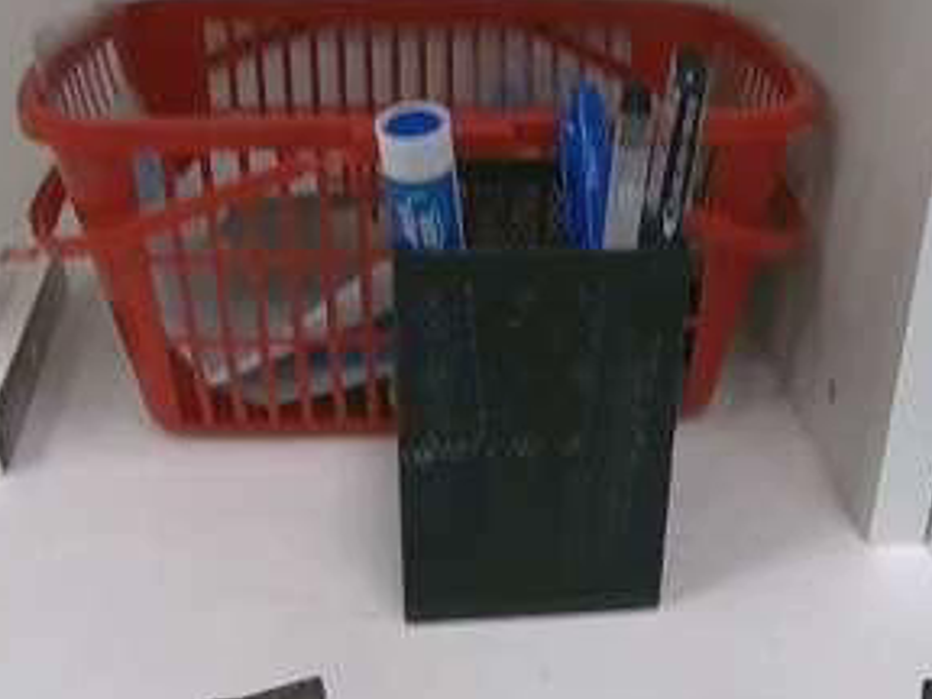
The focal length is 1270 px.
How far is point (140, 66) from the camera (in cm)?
48.7
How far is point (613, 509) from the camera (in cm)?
33.8
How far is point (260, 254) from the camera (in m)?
0.384
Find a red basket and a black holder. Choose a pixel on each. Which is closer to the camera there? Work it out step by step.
Red basket: pixel (144, 79), depth ≈ 49.0 cm
Black holder: pixel (538, 347), depth ≈ 31.2 cm
Compare the depths: 31.2 < 49.0
Answer: black holder
